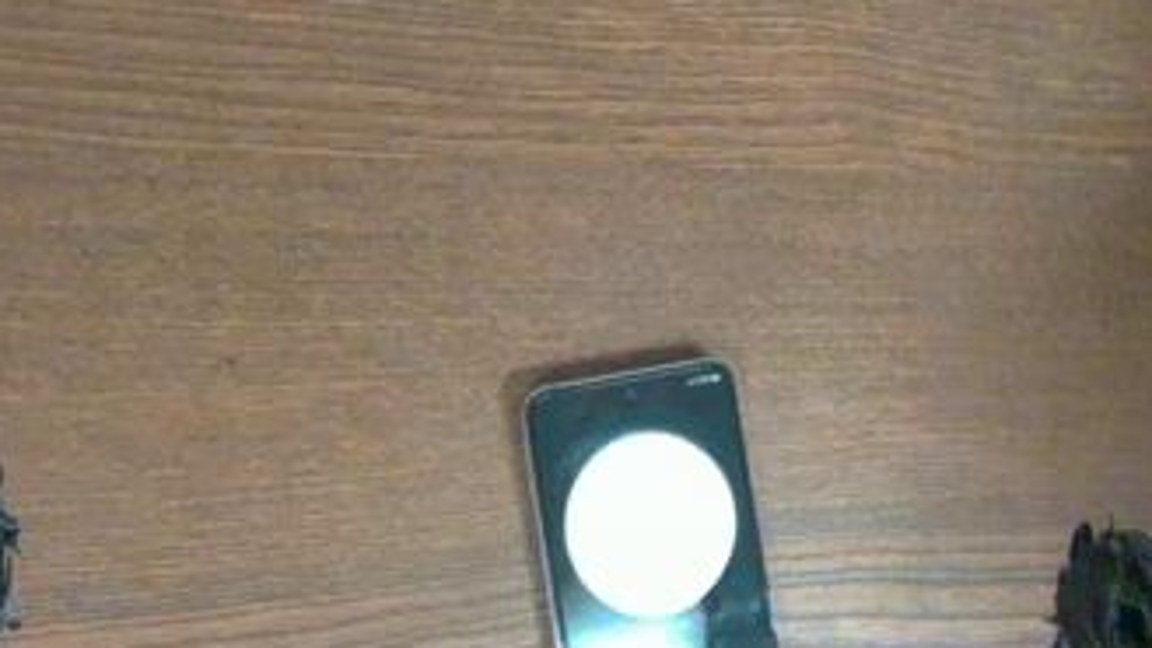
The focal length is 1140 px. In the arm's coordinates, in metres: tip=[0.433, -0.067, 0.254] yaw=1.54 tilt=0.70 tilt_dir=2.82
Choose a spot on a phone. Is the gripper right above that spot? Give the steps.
Phone: pixel (642, 492)
Where the gripper would land: (344, 463)
Gap right in the image ~ 0.094 m
Gap up in the image ~ -0.008 m
Image right, in the arm's axes = (cos(yaw), sin(yaw)) = (cos(1.54), sin(1.54)) = (0.031, 1.000)
Image up, in the arm's axes = (-sin(yaw), cos(yaw)) = (-1.000, 0.031)
Move = gap right * image right + gap up * image up = 0.094 * (0.031, 1.000) + (-0.008) * (-1.000, 0.031) = (0.011, 0.094) m
Target = tip + move = (0.433, -0.067) + (0.011, 0.094) = (0.444, 0.027) m
Distance to move = sqrt(0.011**2 + 0.094**2) = 0.095 m
Lined up (within 0.02 m)? 0.095 >= 0.02, so no
